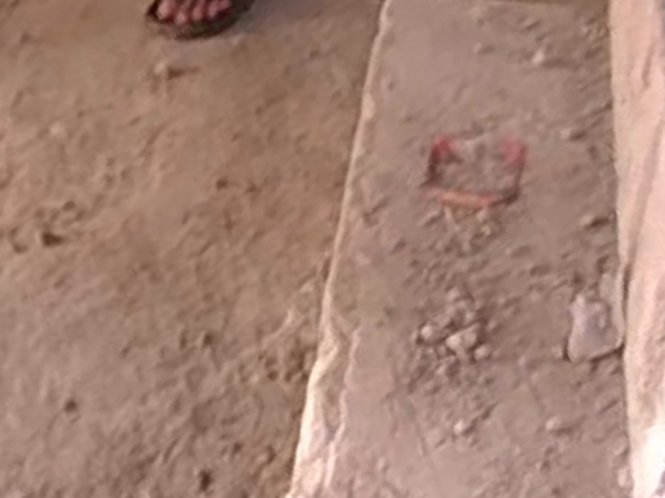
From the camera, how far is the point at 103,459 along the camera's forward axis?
1.10 metres

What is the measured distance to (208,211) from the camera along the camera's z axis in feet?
4.51

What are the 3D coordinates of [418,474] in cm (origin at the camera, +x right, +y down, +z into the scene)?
(6.4, 16.7, 87.3)

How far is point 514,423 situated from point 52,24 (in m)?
0.98

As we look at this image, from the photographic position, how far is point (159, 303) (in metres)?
1.27

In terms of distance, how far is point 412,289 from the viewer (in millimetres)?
1004

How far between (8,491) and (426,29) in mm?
618

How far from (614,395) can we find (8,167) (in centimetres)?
81.1

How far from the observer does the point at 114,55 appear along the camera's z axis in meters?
1.59

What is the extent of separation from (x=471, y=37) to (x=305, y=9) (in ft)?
1.45

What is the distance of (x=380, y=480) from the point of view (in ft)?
2.85

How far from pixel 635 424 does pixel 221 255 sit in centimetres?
57.4

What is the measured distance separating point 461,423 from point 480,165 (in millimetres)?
301

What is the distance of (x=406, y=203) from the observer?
1.08 metres

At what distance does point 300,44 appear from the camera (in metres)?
1.59

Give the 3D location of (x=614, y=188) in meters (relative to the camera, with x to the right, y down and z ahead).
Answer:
(0.262, -0.057, 1.086)

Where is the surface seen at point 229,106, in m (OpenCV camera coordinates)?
(-0.122, -0.173, 1.494)

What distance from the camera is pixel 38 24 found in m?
1.64
